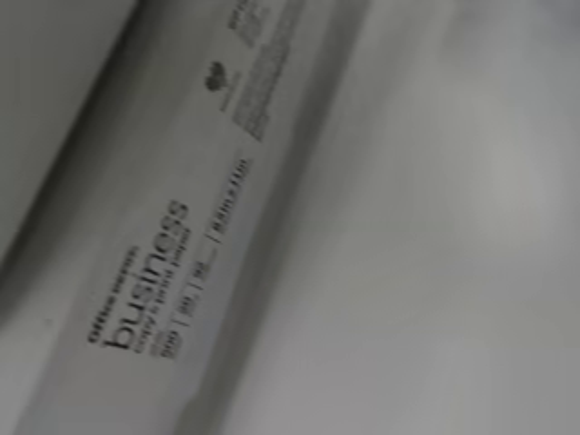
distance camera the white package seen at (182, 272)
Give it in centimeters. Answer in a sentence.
The range from the camera to the white package seen at (182, 272) is 15.0 centimeters.

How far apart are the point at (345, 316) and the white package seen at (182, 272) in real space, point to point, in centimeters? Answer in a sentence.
The actual distance between the point at (345, 316) and the white package seen at (182, 272) is close to 4.6 centimeters.

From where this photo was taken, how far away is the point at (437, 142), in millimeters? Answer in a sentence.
Relative to the camera, the point at (437, 142) sits at a depth of 160 millimeters.

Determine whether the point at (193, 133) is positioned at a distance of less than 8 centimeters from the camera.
No.

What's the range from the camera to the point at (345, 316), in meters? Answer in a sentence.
From where the picture was taken, the point at (345, 316) is about 0.153 meters away.

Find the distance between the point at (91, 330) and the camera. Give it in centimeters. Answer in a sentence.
In camera coordinates, the point at (91, 330) has a depth of 13.1 centimeters.

